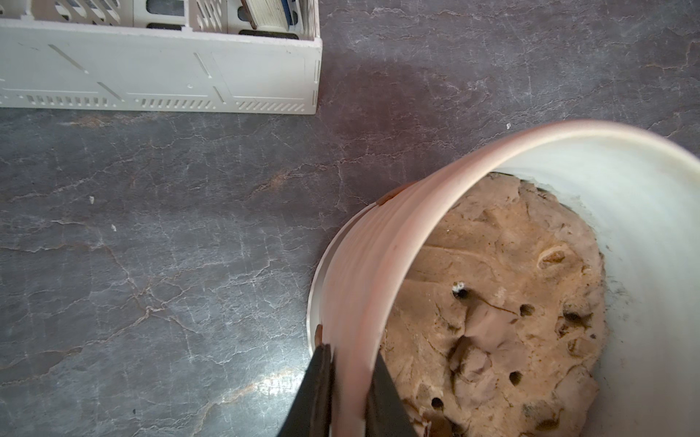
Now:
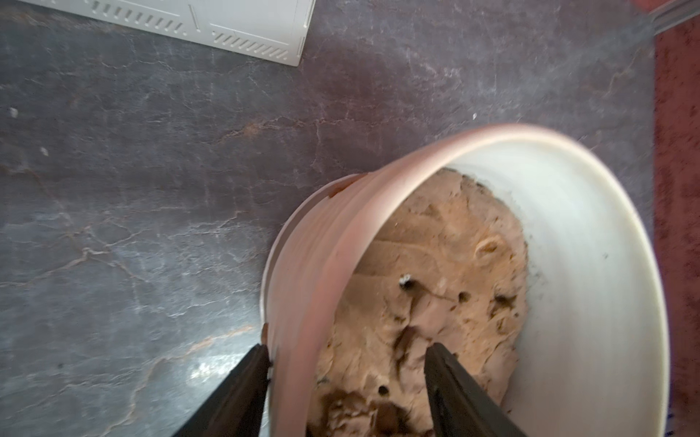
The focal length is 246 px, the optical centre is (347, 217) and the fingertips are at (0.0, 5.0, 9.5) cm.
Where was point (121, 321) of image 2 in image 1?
[179, 370]
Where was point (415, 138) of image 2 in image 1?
[442, 160]
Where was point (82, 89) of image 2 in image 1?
[138, 171]
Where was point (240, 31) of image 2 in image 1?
[259, 96]
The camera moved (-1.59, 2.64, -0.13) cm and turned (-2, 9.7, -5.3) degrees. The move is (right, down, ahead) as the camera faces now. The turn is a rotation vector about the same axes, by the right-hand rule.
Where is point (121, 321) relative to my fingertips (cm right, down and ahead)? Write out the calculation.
Same point in image 1: (179, 370)
Lens distortion: small, but non-square pixels can throw off triangulation
Estimated depth ≈ 18.9 cm
Right of the camera ≈ -17.4 cm
Down from the camera ≈ 7.5 cm
From the fingertips = (right, down, depth) - fingertips = (-17.4, 7.5, 18.9) - (0.0, 5.0, 9.5) = (-17.4, 2.5, 9.4) cm
Between the fingers? no
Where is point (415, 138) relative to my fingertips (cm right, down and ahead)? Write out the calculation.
Same point in image 1: (442, 160)
Lens distortion: small
With the camera's turn undone = (442, 160) rotated by (2, -9.7, 5.3) degrees = (402, 161)
Shift in y = 161 - 138 = 23 px
Pixels from centre = 161 - 217 = -56 px
Depth = (focal length * move down - pixels from centre * move ahead) / shift = (246 * 2.64 - (-56) * (-0.13)) / 23 = (649.44 - 7.28) / 23 = 642.16 / 23 = 27.9 cm
Right of the camera ≈ 7.7 cm
Down from the camera ≈ -8.4 cm
From the fingertips = (right, down, depth) - fingertips = (7.7, -8.4, 27.9) - (0.0, 5.0, 9.5) = (7.7, -13.4, 18.4) cm
Between the fingers? no
